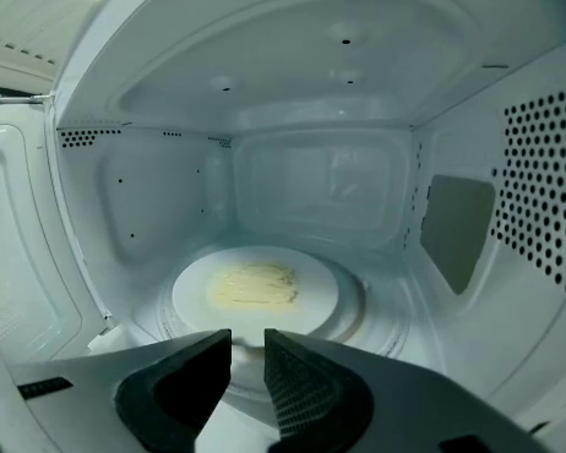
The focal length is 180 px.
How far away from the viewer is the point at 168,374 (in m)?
0.046

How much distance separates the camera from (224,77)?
125 millimetres

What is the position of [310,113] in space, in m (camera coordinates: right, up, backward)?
(0.037, 0.139, -0.214)

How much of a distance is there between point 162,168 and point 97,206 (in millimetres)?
92

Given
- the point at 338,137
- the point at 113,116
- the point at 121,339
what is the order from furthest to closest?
the point at 338,137 → the point at 121,339 → the point at 113,116

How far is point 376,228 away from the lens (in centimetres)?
26.8

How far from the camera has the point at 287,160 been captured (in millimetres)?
289

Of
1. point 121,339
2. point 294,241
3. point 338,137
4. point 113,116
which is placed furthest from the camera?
point 294,241

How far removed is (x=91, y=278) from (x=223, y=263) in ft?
0.447

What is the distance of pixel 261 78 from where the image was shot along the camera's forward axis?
0.453 ft

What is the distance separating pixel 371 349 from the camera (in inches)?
4.28

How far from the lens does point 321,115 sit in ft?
0.705

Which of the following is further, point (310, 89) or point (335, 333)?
point (310, 89)

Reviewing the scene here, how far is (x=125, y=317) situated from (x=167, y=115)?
0.202 meters

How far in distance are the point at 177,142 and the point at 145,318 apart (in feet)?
0.671

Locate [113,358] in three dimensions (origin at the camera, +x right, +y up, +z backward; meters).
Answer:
(-0.065, -0.052, -0.043)

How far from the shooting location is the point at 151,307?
0.136 m

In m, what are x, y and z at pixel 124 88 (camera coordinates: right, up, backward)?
(-0.087, 0.084, -0.071)

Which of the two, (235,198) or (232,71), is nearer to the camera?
(232,71)

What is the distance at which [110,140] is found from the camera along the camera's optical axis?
0.391 ft

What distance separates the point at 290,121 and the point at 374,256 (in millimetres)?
213

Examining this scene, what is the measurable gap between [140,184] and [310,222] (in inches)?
9.75

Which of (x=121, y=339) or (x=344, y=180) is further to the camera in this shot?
(x=344, y=180)
